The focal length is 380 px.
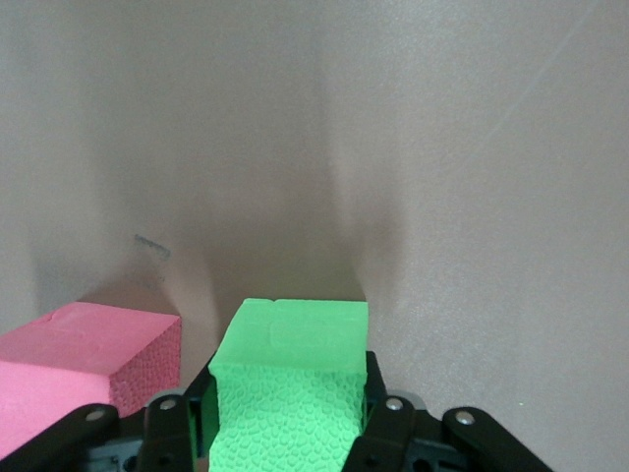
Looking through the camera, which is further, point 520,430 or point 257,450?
point 520,430

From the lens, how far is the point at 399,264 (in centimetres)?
17.9

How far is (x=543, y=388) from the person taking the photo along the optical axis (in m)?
0.18

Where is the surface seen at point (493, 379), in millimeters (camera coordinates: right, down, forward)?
(86, 68, 184)

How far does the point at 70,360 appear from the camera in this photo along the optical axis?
14.5cm

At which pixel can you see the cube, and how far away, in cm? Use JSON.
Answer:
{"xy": [287, 388], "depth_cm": 13.1}

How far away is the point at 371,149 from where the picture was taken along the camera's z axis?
17.2 cm

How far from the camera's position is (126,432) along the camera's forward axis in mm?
109

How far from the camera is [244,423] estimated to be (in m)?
0.14

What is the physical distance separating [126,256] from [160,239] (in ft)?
0.07

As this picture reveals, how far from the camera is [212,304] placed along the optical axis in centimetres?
19.1

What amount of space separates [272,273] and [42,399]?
101 millimetres

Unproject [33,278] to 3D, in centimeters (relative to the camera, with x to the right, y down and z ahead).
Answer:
(-14.9, 2.0, 19.8)

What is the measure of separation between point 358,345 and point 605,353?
0.12 m

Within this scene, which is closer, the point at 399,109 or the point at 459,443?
the point at 459,443

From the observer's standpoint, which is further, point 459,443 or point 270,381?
point 270,381

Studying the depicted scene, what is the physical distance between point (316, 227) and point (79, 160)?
0.398 feet

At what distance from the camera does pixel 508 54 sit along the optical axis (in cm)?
16.0
